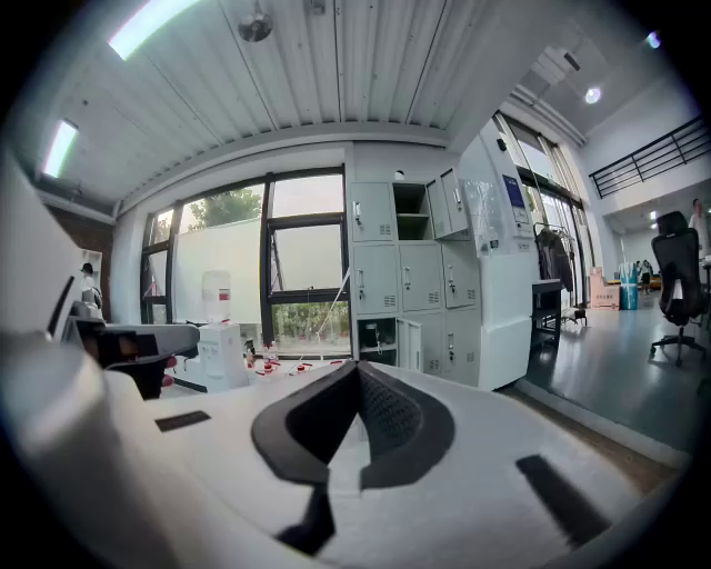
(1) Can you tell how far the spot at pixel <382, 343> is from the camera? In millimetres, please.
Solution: Its depth is about 1089 mm.
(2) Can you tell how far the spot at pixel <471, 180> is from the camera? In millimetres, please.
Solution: Its depth is about 1110 mm.
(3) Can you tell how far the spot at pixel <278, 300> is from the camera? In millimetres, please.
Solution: Its depth is about 1711 mm.
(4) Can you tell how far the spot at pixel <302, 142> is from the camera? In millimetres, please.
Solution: Its depth is about 1484 mm.
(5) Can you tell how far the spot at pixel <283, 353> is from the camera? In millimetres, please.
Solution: Its depth is about 1665 mm.
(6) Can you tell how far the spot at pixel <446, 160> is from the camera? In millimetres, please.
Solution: Its depth is about 1547 mm.
